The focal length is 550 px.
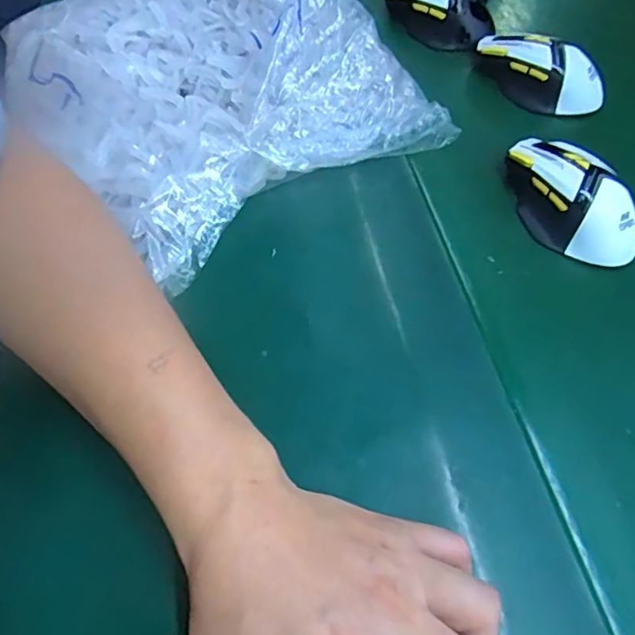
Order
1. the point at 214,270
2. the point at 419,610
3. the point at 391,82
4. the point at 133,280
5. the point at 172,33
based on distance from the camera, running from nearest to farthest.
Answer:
the point at 419,610 → the point at 133,280 → the point at 214,270 → the point at 391,82 → the point at 172,33

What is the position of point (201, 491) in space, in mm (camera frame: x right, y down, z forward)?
(-51, 75, 252)

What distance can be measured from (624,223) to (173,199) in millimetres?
315

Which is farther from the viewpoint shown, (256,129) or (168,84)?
(168,84)

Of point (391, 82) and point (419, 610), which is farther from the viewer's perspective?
point (391, 82)

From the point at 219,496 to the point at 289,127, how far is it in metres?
0.271

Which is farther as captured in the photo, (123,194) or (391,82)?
(391,82)

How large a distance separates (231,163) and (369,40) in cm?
19.1

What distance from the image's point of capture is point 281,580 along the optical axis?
0.771 ft

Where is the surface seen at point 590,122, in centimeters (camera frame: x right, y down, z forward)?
(24.4, -17.5, 47.7)

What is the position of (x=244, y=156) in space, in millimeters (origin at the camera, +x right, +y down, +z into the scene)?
(-52, -116, 393)

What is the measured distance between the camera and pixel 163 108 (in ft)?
1.432

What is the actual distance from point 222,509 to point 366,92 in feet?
1.073

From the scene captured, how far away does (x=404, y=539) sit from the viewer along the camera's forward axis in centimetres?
26.5

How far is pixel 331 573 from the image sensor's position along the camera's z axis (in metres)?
0.239

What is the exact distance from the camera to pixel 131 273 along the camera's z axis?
0.991ft

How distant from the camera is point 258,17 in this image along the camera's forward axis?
0.497 m

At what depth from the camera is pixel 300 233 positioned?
15.74 inches

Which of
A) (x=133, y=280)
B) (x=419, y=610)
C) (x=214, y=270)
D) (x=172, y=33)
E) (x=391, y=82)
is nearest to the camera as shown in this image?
(x=419, y=610)

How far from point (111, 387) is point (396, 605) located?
6.35 inches

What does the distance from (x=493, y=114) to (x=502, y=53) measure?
2.26 inches

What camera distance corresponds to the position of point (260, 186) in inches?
16.42

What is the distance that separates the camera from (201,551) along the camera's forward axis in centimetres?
24.6
